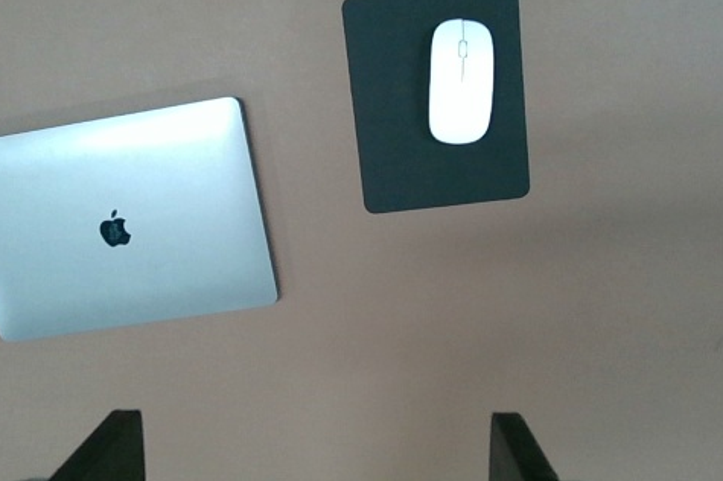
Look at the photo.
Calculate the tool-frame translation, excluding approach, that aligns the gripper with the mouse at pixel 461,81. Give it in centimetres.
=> right by 10.9 and up by 15.5
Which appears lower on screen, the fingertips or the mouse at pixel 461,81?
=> the fingertips
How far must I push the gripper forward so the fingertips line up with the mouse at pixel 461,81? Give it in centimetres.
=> 38.9
